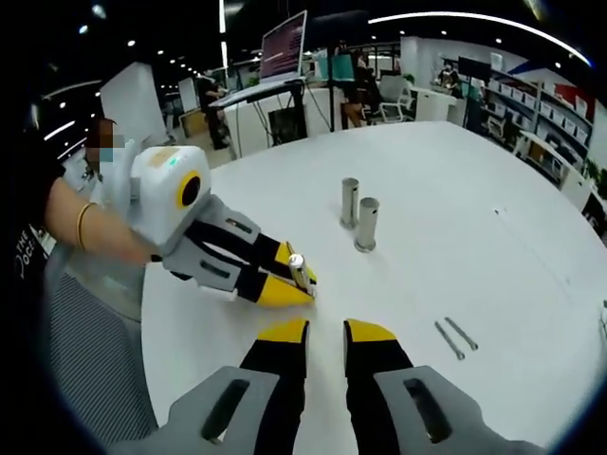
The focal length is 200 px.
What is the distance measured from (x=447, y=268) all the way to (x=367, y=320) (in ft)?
0.38

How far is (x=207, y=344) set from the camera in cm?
15.8

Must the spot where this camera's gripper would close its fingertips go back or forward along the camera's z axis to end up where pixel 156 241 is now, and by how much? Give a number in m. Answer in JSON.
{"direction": "back", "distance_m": 0.023}

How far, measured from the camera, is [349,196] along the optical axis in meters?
0.23

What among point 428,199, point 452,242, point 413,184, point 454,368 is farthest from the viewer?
point 413,184

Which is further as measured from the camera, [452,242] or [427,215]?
[427,215]

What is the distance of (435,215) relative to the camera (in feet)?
0.87

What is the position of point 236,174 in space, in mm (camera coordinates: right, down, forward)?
(-177, -125, 409)

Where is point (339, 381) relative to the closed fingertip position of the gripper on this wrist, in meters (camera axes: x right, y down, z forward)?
(0.015, 0.064, 0.007)

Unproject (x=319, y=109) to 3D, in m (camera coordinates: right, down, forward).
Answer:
(0.023, -1.131, 1.618)

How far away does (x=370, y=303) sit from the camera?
0.602ft

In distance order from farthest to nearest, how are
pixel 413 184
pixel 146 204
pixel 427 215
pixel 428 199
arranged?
pixel 413 184
pixel 428 199
pixel 427 215
pixel 146 204

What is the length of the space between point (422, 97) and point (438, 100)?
0.948ft

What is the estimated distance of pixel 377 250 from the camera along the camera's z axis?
0.23 meters

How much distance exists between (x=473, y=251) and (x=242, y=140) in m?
2.04

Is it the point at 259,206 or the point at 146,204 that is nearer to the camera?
the point at 146,204

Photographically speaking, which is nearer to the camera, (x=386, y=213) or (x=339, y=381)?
(x=339, y=381)

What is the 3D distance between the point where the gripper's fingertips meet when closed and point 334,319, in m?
0.06

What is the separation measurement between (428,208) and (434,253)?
0.09 m

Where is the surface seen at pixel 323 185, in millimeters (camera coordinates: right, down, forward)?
(12, -79, 339)

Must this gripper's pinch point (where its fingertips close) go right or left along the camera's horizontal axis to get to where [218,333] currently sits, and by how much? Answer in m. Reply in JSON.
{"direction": "left", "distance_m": 0.104}

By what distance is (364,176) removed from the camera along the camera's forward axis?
0.35 meters

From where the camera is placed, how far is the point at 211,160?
8.228 feet

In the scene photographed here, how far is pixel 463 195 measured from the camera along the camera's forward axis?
296 millimetres

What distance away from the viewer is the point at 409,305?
0.18 metres

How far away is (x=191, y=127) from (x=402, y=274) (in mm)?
5064

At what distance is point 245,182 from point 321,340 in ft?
1.07
